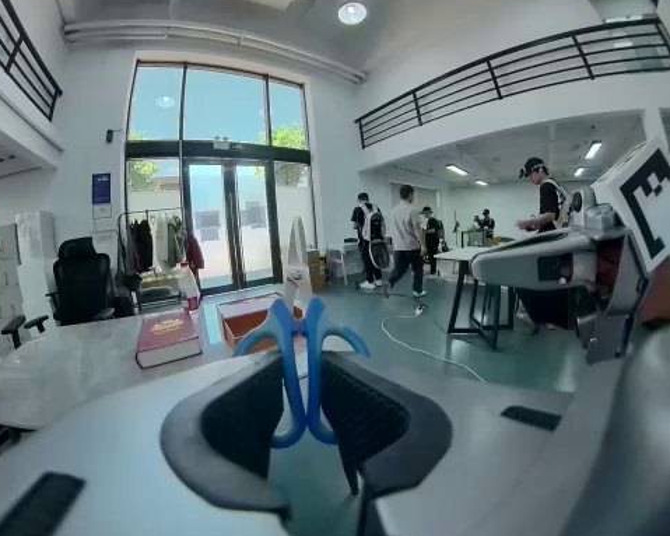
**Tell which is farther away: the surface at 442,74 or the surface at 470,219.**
the surface at 470,219

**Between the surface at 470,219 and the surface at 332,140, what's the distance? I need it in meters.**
approximately 5.03 metres

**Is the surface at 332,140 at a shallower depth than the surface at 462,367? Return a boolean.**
false

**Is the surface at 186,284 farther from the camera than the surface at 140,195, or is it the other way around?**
the surface at 140,195

